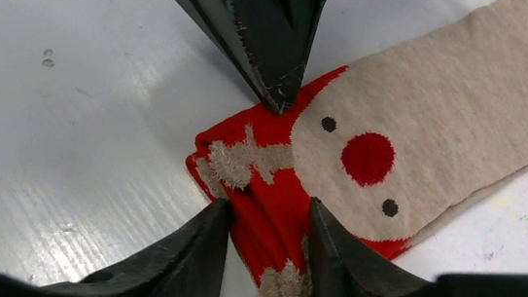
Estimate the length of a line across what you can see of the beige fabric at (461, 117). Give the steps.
Actual span ≈ 8.3 cm
Edge pixels: (423, 36), (495, 188)
Apparent span = √((495 - 423)² + (188 - 36)²) = 168 px
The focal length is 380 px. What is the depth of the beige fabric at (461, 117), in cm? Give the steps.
Depth = focal length · actual span / apparent span = 380 · 8.3 / 168 = 18.8 cm
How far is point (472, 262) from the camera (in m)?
0.16
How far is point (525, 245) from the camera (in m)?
0.17
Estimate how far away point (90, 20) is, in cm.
16.9
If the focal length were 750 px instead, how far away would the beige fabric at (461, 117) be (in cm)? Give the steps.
Depth = focal length · actual span / apparent span = 750 · 8.3 / 168 = 37.1 cm
